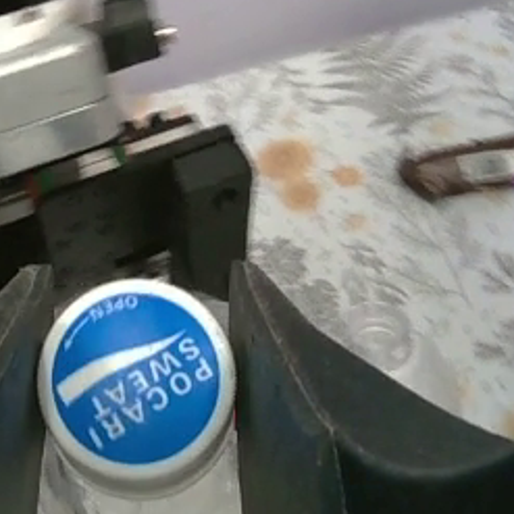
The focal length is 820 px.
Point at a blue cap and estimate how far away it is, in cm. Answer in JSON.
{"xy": [138, 375], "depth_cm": 11.7}
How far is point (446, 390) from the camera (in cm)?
34.9
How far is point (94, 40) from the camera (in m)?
0.173
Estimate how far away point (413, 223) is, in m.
0.583
